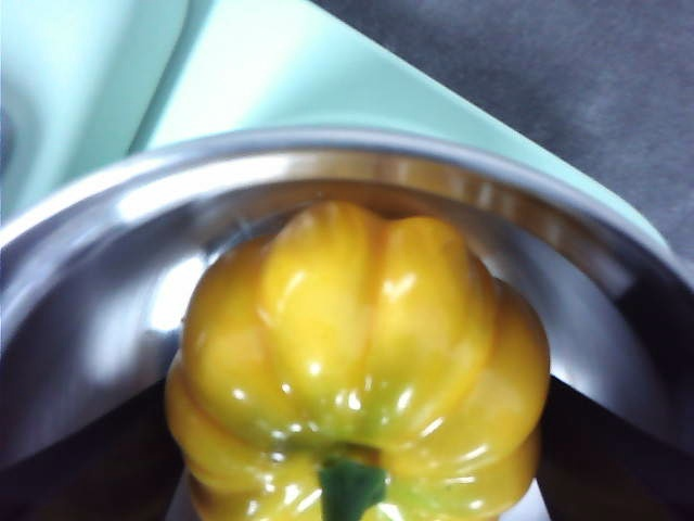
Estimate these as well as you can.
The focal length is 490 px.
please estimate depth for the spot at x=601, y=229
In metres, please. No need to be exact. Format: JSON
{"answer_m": 0.11}
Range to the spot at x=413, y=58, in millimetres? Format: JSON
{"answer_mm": 193}
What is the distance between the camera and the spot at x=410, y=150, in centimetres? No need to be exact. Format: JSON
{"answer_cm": 11}
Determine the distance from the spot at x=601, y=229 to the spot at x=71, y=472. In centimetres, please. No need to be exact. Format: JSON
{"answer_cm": 11}
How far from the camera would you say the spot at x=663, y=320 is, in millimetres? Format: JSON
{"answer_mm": 107}
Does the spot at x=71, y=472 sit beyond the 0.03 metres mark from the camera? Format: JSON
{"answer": true}
